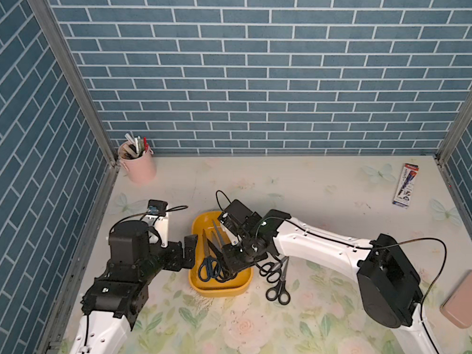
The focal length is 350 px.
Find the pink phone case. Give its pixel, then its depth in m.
(467, 301), 0.900 m
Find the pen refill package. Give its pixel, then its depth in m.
(403, 194), 1.118 m
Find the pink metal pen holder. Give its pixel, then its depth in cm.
(141, 169), 109.8 cm
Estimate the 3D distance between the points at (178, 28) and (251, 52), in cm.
20.1
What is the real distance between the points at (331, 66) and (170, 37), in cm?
45.5
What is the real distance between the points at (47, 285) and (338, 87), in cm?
97.7
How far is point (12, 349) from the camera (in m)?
0.779
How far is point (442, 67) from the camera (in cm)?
100.9
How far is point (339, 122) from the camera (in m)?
1.164
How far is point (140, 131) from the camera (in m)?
1.187
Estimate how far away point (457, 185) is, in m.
1.202
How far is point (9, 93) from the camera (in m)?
0.774
